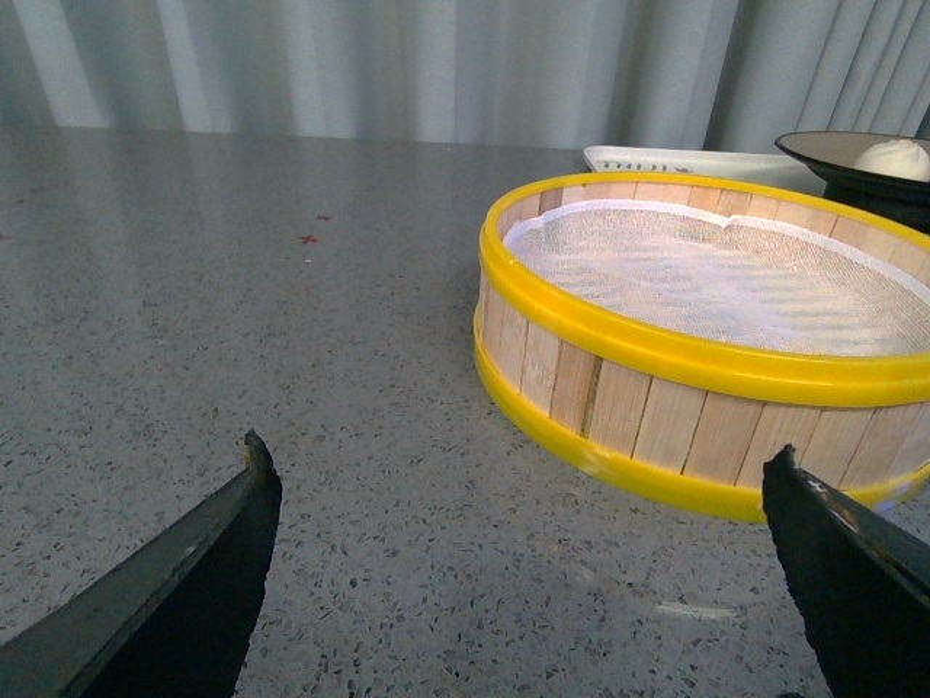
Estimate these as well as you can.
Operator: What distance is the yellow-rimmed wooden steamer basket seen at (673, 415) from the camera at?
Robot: 7.7 in
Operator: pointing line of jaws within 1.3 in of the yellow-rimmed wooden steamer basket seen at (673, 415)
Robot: no
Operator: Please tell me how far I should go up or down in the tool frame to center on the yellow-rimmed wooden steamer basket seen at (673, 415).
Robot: 1.8 in down
